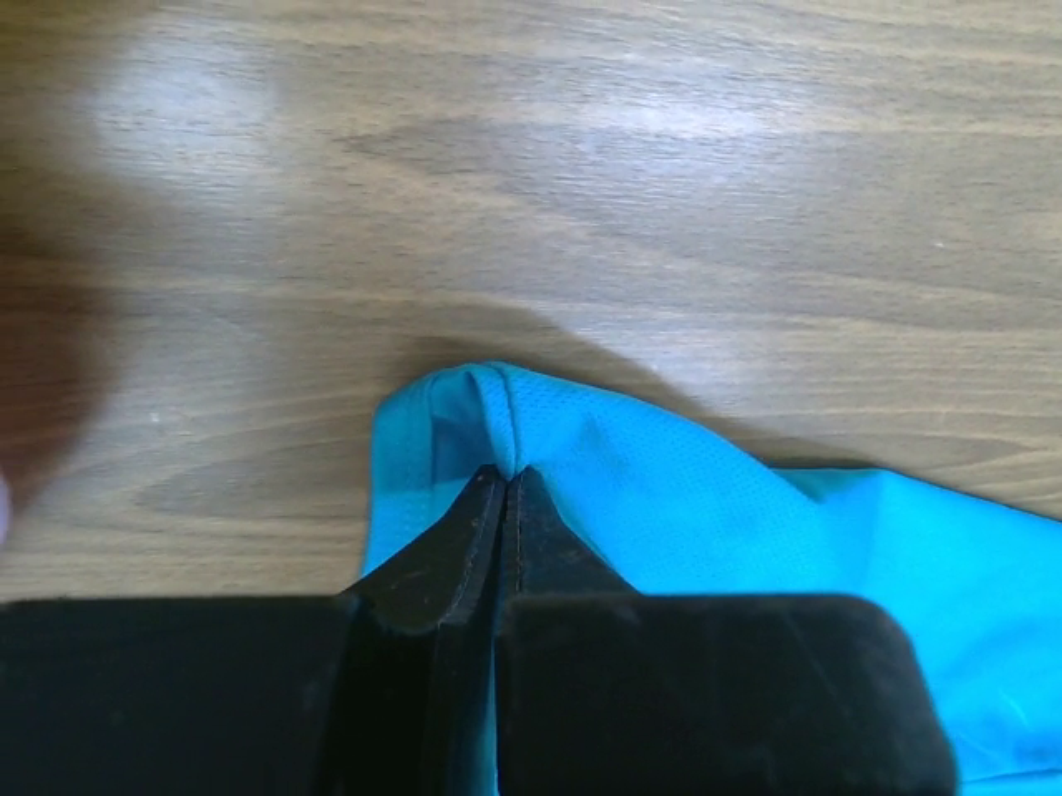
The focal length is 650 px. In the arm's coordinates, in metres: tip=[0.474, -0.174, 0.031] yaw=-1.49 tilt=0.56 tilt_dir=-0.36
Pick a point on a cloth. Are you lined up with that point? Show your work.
Cloth: at (684, 513)
Going straight down, the gripper lands at: (501, 458)
Offset right in the picture ≈ 0.048 m
Offset up in the picture ≈ -0.020 m
Picture right, in the arm's axes = (cos(yaw), sin(yaw)) = (cos(-1.49), sin(-1.49)) = (0.081, -0.997)
Picture up, in the arm's axes = (-sin(yaw), cos(yaw)) = (0.997, 0.081)
Move = offset right · picture right + offset up · picture up = 0.048 · (0.081, -0.997) + (-0.020) · (0.997, 0.081) = (-0.016, -0.049) m
Goal = tip + move = (0.474, -0.174) + (-0.016, -0.049) = (0.458, -0.223) m
Distance to move = √((-0.016)² + (-0.049)²) = 0.052 m
Lined up (within 0.02 m)? 0.052 ≥ 0.02, so no
